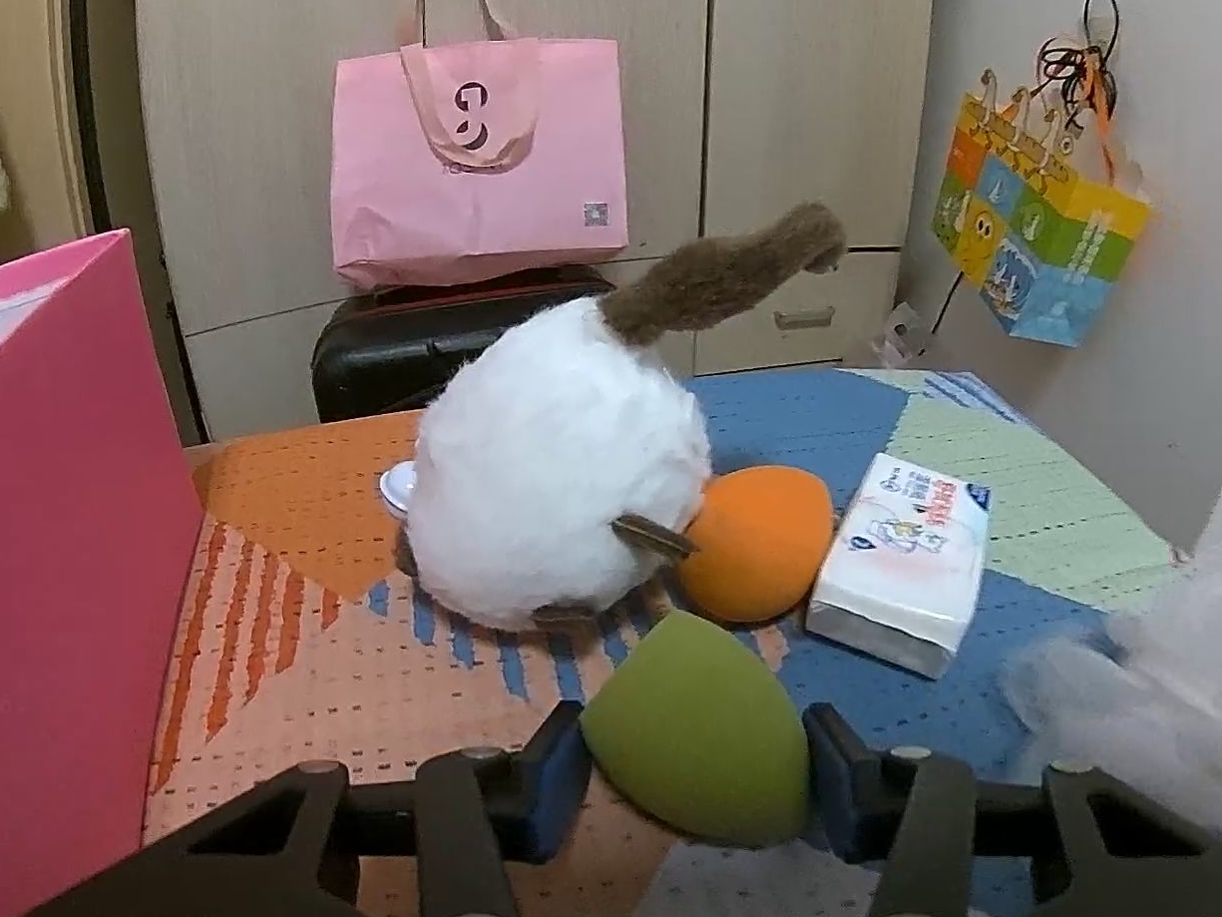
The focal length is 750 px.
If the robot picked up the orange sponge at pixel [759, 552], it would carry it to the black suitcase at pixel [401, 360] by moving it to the left in the frame.
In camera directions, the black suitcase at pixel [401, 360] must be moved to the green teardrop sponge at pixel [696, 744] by 286 mm right, 220 mm down and 550 mm back.
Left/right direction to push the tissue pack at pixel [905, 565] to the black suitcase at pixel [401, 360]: left.
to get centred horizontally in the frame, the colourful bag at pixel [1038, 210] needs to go left.
